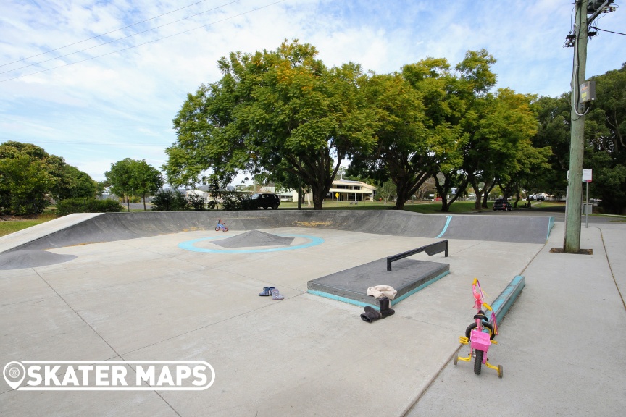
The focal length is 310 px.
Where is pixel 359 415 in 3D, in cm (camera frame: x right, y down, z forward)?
(32, 145, 213)

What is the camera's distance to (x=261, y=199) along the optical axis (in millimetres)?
30062

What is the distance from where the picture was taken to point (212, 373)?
270cm

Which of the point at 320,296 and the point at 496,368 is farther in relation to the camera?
the point at 320,296

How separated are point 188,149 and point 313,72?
28.9ft

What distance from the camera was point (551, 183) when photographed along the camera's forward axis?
33969 mm

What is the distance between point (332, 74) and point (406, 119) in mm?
5160

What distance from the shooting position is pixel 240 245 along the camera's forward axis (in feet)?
32.9

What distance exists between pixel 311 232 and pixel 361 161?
1411cm

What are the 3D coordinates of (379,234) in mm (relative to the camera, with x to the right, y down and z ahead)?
(2839, 1133, 13094)

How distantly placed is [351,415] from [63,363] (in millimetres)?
2750

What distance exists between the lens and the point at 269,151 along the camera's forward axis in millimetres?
15961

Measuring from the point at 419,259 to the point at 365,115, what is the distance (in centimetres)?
994

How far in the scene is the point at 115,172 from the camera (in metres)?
28.1

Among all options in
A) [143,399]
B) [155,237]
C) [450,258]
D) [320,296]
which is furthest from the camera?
[155,237]

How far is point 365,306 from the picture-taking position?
392 centimetres

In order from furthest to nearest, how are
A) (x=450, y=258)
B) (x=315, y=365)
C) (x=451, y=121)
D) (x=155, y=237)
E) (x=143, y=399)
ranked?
(x=451, y=121), (x=155, y=237), (x=450, y=258), (x=315, y=365), (x=143, y=399)

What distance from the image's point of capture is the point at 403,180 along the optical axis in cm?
2667

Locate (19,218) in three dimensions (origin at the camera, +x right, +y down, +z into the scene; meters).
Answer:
(-17.73, 0.59, 18.45)

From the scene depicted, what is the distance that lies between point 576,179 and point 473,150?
16523 mm

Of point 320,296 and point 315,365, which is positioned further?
point 320,296

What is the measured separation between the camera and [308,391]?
2428 millimetres

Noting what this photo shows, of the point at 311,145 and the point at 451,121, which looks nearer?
the point at 311,145
